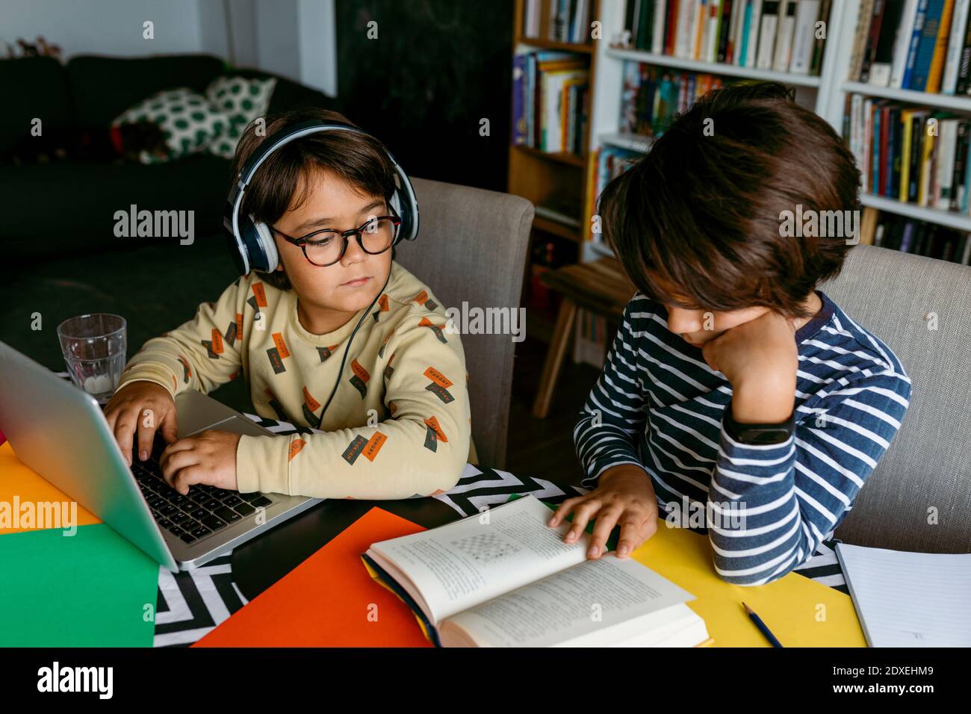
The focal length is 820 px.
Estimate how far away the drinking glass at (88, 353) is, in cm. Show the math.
Opposite edges: (100, 313), (100, 404)
True size across the view ~ 13.7 cm
Size in pixels = 404 - 313 = 91 px
Distance from the camera = focal length * true size / size in pixels = 820 * 13.7 / 91 = 123.5 cm
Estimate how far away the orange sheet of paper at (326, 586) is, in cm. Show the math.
Opposite edges: (193, 646), (426, 638)
True size across the view ~ 21.7 cm
Size in pixels = sqrt((426 - 193)**2 + (646 - 638)**2) = 233 px
Distance from the camera = focal length * true size / size in pixels = 820 * 21.7 / 233 = 76.4 cm
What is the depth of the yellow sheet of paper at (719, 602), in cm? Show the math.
Opposite edges: (633, 553), (867, 645)
True size across the view ~ 24.0 cm
Size in pixels = sqrt((867 - 633)**2 + (645 - 553)**2) = 251 px
Distance from the camera = focal length * true size / size in pixels = 820 * 24.0 / 251 = 78.4 cm
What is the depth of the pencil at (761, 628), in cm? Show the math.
Opposite edges: (742, 602), (778, 648)
True size across the view ~ 5.3 cm
Size in pixels = sqrt((778 - 742)**2 + (648 - 602)**2) = 58 px
Distance from the camera = focal length * true size / size in pixels = 820 * 5.3 / 58 = 74.9 cm
